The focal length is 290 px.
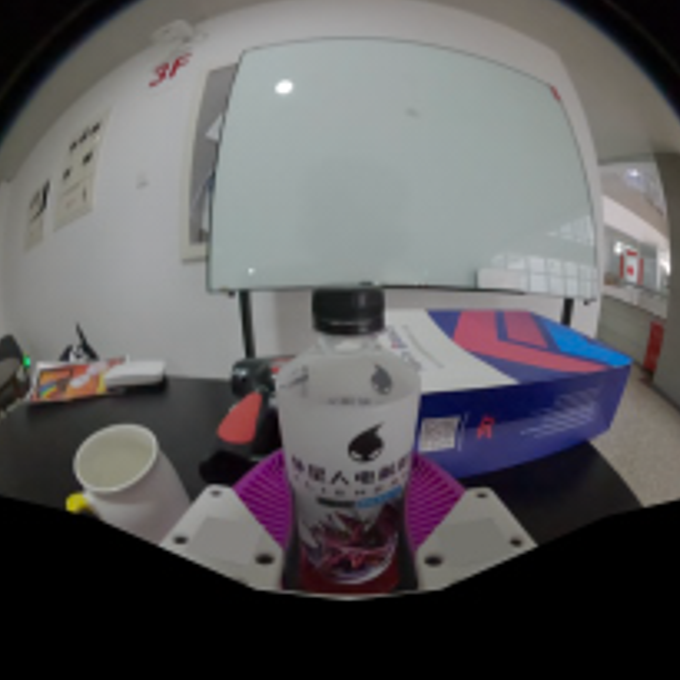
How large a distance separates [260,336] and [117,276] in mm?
843

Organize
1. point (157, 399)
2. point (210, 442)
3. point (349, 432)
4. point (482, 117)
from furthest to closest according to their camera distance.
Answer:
point (482, 117), point (157, 399), point (210, 442), point (349, 432)

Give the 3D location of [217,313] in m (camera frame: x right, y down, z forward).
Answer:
(-0.521, -0.112, 1.153)

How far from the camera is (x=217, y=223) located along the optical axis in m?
0.712

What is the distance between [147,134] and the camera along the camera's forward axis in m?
0.875

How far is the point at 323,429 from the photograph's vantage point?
0.304 feet

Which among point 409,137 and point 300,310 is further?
point 300,310

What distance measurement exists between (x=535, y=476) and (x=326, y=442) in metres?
0.354

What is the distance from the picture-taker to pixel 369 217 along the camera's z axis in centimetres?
69.5

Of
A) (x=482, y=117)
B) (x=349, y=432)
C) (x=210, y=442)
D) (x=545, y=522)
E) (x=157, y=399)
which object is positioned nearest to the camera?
(x=349, y=432)

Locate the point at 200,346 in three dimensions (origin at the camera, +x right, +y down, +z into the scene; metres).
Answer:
(-0.626, 0.030, 1.200)

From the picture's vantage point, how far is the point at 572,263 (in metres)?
0.695

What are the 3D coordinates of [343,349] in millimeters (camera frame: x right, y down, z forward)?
(1, 4, 104)

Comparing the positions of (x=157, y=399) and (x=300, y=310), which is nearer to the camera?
(x=157, y=399)

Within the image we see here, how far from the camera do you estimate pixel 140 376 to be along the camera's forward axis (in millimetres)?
510

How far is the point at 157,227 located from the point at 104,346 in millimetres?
757

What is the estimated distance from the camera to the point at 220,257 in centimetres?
73.3

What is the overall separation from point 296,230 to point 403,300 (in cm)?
33.6

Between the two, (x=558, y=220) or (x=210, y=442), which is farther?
(x=558, y=220)

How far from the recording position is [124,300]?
1.134 meters

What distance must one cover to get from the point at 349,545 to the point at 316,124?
87.4 centimetres

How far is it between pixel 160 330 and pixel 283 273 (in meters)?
0.837

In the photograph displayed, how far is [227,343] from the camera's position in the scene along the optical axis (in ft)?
3.911
